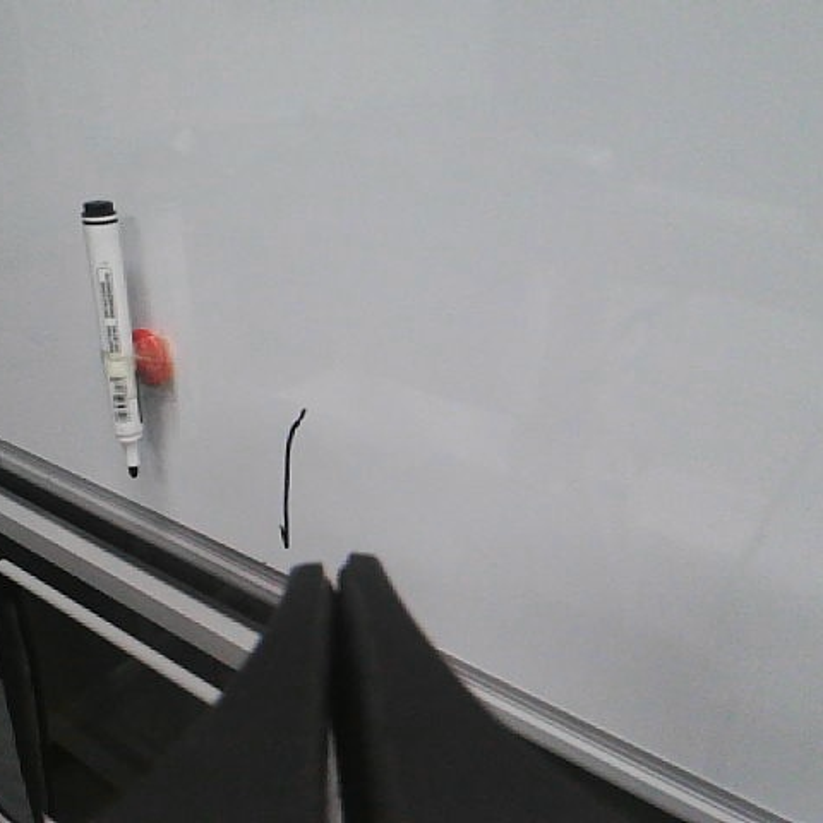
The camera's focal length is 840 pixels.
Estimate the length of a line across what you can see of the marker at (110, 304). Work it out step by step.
Real size ≈ 13.9 cm
Edge pixels: (97, 202), (133, 475)
Apparent size = √((133 - 97)² + (475 - 202)²) = 275 px
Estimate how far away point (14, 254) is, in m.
0.464
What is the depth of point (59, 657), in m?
0.610
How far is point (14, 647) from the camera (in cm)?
63.7
